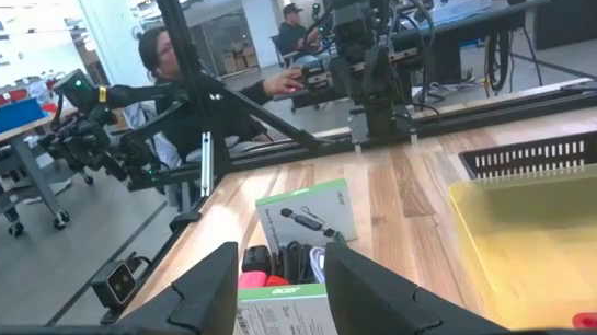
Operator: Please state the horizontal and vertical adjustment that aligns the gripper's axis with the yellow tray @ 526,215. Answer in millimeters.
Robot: right by 291mm, down by 100mm
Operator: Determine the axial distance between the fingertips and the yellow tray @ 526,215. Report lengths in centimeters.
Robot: 25.4cm
